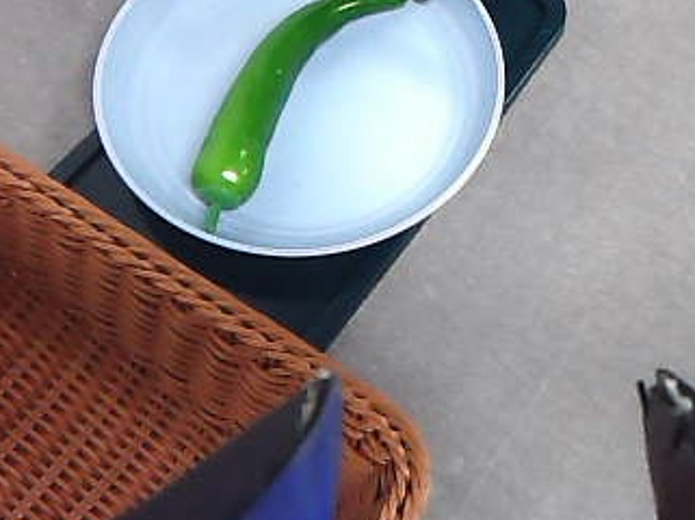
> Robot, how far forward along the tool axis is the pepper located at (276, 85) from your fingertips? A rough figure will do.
About 37 centimetres.
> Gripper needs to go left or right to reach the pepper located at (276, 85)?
Left.
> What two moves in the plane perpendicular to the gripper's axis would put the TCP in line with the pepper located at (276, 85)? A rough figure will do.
Left by 11 centimetres, down by 4 centimetres.
